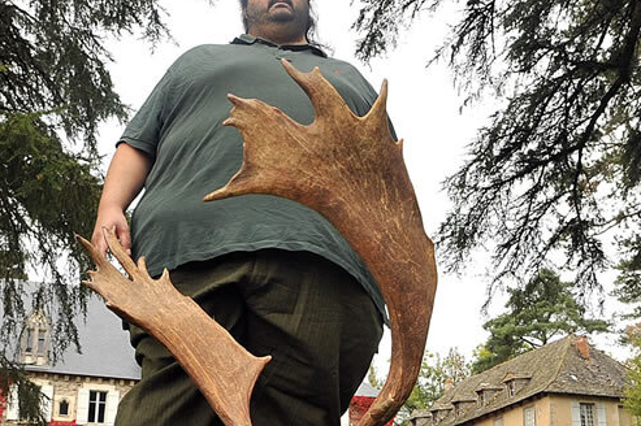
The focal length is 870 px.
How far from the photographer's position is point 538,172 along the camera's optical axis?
30.6 feet

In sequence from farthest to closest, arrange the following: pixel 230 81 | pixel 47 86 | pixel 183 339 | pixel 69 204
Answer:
1. pixel 47 86
2. pixel 69 204
3. pixel 230 81
4. pixel 183 339

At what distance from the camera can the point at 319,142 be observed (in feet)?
8.35

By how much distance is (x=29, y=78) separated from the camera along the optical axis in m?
10.3

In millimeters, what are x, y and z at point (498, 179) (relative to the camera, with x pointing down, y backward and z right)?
(-356, -9340, 1923)

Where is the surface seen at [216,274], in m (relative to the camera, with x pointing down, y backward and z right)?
(0.23, -3.25, -0.39)

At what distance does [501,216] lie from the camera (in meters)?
9.47

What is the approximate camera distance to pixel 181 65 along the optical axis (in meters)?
3.83

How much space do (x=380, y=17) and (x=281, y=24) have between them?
5263 mm

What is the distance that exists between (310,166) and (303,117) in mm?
985

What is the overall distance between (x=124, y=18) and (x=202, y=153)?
7508mm

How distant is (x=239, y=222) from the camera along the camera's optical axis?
10.7ft

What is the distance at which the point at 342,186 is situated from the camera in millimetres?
2511

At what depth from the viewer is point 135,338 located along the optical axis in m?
3.39

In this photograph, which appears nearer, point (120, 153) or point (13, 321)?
point (120, 153)

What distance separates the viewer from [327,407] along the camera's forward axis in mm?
3239

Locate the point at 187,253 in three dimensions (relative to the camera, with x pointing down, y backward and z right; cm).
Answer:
(16, -328, -50)

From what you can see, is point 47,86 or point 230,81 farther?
point 47,86

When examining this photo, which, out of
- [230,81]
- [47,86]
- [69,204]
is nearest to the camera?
[230,81]

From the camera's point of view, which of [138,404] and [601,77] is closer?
[138,404]

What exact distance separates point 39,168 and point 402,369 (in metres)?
6.17

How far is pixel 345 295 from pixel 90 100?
7.87 metres

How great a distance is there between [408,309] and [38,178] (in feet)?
19.8
